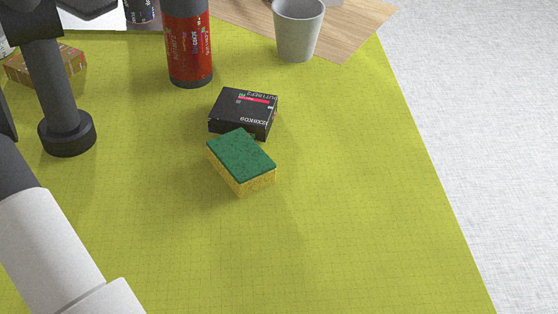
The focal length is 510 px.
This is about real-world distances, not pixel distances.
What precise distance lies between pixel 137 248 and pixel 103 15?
528 mm

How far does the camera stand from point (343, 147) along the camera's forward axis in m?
0.71

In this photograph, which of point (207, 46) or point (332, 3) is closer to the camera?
point (207, 46)

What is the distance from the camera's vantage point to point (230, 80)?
81.3 cm

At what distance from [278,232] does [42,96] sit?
1.089ft

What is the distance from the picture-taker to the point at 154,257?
1.863 feet

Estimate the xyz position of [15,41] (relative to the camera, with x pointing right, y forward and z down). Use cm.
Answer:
(-28.6, 54.9, -12.5)

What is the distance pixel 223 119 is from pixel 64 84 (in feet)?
0.68

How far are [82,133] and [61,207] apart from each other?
0.10m

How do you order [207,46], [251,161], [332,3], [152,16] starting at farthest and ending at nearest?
[332,3] > [152,16] > [207,46] > [251,161]

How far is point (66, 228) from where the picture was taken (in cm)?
32.4

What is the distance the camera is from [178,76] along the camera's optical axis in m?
0.78

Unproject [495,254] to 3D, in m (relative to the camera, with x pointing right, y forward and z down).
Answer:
(0.615, 1.437, 0.277)

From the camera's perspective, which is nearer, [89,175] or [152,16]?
[89,175]

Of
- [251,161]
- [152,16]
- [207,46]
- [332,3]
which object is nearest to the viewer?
[251,161]

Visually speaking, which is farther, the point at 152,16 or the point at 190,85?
the point at 152,16

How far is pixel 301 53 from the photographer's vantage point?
2.752 feet

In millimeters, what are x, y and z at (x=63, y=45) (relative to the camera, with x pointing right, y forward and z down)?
(-347, 813, -179)

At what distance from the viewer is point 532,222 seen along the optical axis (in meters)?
1.53

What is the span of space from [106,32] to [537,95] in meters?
1.72

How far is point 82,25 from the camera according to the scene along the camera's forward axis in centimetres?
89.6

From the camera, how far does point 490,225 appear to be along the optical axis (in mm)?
1511

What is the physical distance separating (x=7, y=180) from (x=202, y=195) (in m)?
0.33
